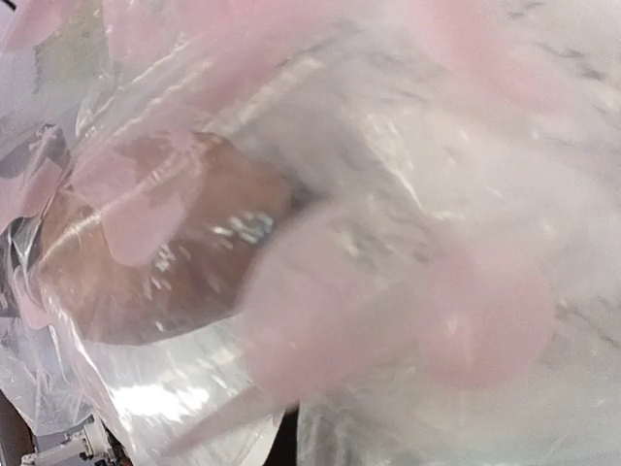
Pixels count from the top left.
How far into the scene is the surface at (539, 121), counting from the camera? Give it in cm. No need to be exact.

5cm

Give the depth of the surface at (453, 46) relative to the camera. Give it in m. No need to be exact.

0.06m

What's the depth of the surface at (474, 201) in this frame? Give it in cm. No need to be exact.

6cm

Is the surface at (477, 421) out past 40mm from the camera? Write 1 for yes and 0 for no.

1

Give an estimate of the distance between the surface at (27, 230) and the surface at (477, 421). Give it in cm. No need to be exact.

23cm

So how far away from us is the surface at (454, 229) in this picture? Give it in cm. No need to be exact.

6cm

